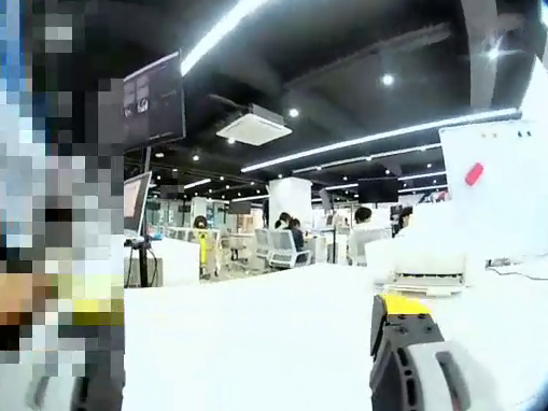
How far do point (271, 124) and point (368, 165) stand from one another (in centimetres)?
340.1

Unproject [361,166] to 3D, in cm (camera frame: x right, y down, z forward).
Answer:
(234.9, -101.8, 568.7)

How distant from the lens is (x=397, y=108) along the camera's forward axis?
3080 millimetres

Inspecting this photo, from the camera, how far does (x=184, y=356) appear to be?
26.3cm

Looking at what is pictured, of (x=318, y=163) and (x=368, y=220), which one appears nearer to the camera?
(x=368, y=220)

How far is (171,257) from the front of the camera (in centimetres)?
191.7

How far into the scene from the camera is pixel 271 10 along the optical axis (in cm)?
153.1

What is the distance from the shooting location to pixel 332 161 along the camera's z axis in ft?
18.166

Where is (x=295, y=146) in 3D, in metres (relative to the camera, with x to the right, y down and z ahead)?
(0.475, -1.246, 4.723)

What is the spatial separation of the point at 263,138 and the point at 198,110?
1228mm

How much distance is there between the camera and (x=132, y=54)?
176.1cm

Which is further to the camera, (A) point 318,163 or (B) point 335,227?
(A) point 318,163

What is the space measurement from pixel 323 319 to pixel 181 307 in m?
0.325

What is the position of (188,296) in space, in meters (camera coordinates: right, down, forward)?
(-0.227, 0.254, 0.556)

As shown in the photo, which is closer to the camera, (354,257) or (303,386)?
(303,386)

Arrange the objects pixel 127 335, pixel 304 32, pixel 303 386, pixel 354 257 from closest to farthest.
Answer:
pixel 303 386 → pixel 127 335 → pixel 304 32 → pixel 354 257

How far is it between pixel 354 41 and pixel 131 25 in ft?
7.733

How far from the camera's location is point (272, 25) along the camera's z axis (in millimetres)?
1727

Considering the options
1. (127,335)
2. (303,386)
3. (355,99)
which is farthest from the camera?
(355,99)

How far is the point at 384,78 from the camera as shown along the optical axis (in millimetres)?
2431

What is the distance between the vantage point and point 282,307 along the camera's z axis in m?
0.524

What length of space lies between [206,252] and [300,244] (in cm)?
138.4

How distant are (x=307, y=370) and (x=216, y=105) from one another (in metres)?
3.533
